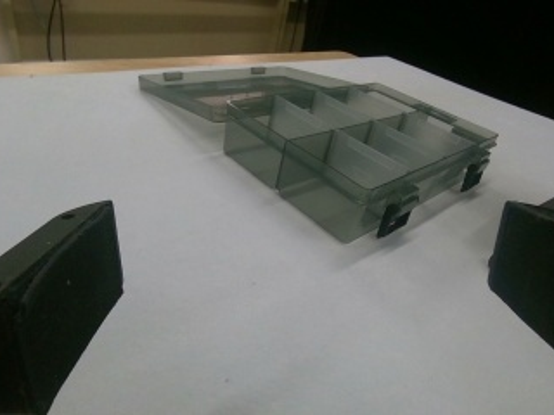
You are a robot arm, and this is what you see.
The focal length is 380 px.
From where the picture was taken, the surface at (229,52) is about 179 cm away.
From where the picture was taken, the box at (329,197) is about 22 cm away.
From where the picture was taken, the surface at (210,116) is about 29 cm away.
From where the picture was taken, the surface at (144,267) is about 18 cm away.
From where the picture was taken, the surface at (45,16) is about 128 cm away.
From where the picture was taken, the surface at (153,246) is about 20 cm away.
